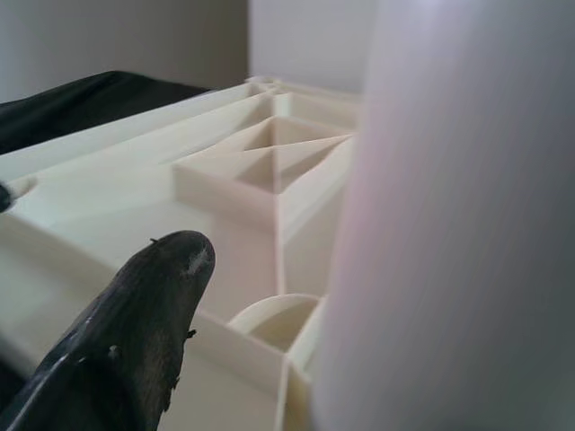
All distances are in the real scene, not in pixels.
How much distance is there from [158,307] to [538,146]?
0.10 m

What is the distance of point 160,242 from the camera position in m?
0.09

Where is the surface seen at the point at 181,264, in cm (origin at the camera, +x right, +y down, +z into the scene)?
(-2.4, 1.2, 8.1)

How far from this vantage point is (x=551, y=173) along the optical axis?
9.5cm

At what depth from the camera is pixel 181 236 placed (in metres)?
0.09

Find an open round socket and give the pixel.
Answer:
(269, 315)

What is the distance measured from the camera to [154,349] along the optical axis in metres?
0.07

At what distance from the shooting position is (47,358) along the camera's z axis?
60mm

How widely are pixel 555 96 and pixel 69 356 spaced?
12.7cm

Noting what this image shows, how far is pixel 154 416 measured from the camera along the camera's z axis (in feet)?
0.21

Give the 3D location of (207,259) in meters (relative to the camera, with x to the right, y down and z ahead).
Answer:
(-0.021, 0.013, 0.094)

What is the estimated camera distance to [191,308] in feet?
0.27

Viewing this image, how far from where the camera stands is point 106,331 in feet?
0.20

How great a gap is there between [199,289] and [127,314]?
2.5 cm
